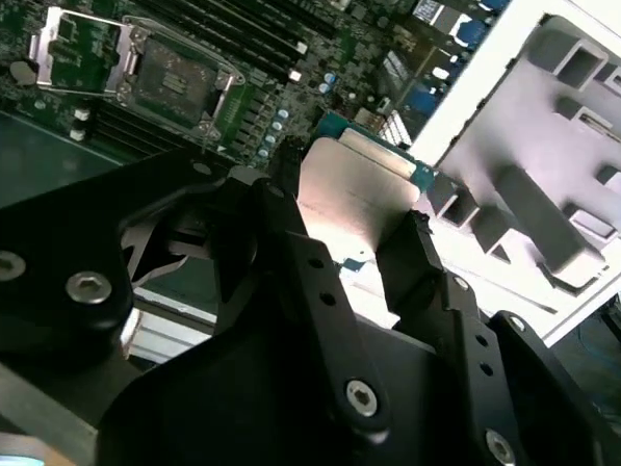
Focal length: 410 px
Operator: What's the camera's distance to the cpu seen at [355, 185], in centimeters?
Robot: 14.1
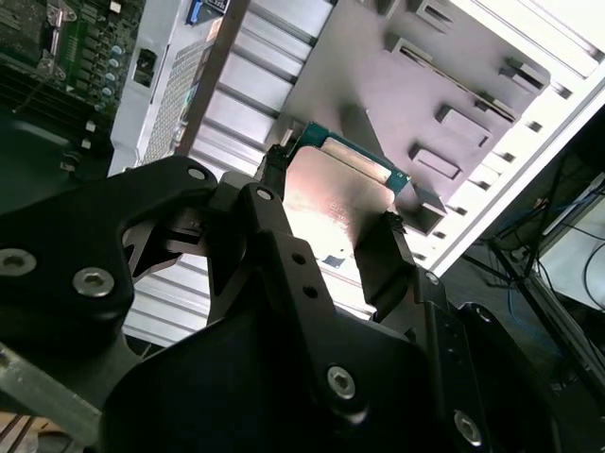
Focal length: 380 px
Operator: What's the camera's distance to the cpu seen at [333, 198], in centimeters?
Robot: 14.3
